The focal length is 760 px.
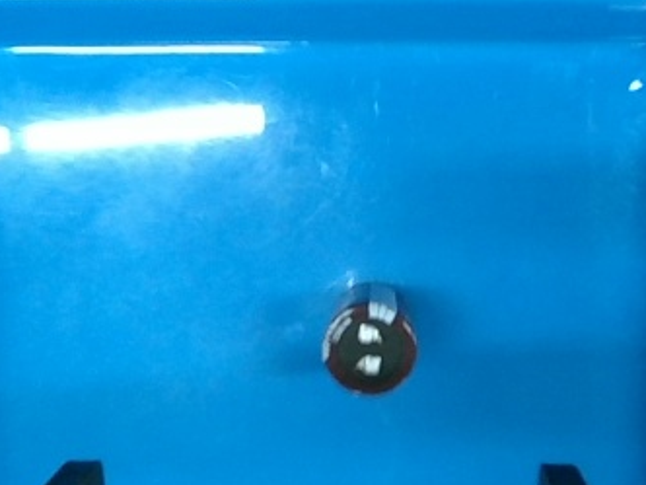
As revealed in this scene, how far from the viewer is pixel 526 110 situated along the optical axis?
27.5 cm

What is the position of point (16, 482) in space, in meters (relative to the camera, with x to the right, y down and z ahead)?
(-0.120, 0.094, 0.306)

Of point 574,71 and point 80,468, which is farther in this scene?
point 574,71

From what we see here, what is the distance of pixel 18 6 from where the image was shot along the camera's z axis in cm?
26.4

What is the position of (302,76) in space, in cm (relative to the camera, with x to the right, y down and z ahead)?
(-0.7, -6.2, 28.0)

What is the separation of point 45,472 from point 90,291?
75 mm

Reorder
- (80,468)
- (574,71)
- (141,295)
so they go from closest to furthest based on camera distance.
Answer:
(80,468), (574,71), (141,295)

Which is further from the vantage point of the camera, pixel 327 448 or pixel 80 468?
pixel 327 448

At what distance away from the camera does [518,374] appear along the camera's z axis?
28.7 cm

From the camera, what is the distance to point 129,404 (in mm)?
299

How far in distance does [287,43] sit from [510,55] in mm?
83

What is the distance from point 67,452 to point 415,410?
137 mm

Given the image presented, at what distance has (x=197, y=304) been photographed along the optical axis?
29.3 centimetres

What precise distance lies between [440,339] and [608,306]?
2.55 inches

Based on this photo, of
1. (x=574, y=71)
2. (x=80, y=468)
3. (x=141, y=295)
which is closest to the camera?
(x=80, y=468)

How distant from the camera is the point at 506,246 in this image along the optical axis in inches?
11.09

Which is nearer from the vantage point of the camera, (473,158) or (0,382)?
(473,158)

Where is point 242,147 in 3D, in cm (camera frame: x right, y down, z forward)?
(-3.0, -3.6, 28.5)

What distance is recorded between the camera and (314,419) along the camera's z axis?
295 mm

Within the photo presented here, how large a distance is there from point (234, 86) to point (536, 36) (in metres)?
0.112

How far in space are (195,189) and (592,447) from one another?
18.2 centimetres

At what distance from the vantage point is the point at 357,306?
0.790ft

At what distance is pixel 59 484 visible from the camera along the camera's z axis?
0.468ft
